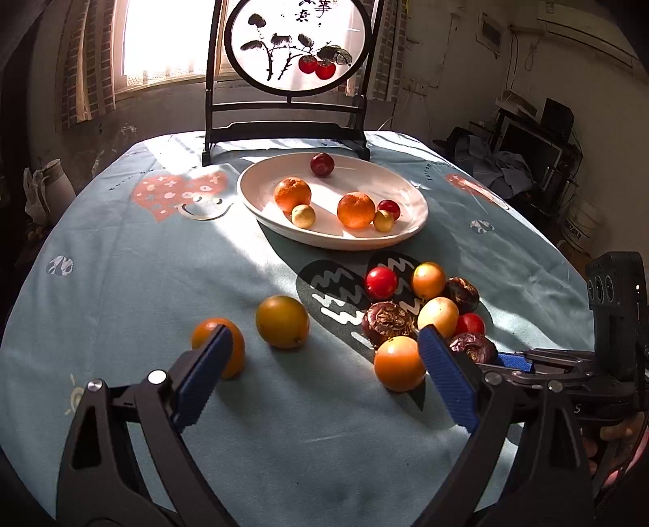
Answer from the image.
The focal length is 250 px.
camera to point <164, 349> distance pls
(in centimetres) 15.4 cm
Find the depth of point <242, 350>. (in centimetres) 15.4 cm
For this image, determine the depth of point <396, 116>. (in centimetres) 114.3 cm
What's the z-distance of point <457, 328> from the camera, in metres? 0.192 m
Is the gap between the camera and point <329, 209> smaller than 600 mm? yep
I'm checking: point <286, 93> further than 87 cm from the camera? nope
